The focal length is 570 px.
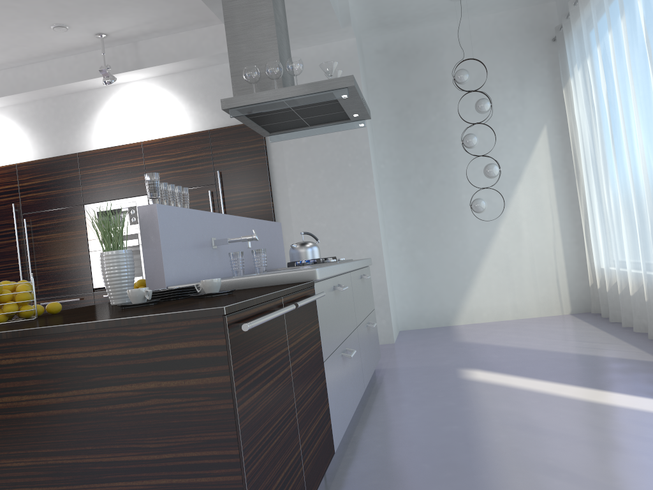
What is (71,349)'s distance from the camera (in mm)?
1522

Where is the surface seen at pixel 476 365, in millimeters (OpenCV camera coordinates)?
(1136, 918, 4297)

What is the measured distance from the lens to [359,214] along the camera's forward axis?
5.89 meters

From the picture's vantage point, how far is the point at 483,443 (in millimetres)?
2644

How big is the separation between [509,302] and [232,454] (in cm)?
552

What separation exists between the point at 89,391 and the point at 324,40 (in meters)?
5.07

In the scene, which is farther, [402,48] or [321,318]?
[402,48]

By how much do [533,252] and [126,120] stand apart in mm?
4838

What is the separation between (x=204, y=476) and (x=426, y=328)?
5.38 meters

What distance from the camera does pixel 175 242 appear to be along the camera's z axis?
9.16ft

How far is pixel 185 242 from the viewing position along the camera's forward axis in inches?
114

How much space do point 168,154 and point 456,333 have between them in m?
3.68

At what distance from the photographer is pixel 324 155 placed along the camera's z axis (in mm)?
5965

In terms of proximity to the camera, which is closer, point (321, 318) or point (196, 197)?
point (321, 318)

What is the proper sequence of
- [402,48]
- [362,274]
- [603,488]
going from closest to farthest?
[603,488] < [362,274] < [402,48]

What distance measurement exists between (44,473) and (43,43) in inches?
215

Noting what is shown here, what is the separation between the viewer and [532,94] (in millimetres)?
6399

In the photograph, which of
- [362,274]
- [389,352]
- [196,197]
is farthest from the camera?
[196,197]

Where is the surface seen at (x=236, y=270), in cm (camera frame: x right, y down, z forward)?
(-42, 12, 266)

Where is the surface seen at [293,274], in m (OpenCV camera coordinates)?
(-0.15, 0.13, 2.53)

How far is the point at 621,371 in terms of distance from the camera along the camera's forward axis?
3.61m

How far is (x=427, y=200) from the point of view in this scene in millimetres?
6613

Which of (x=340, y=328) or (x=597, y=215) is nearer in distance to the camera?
(x=340, y=328)
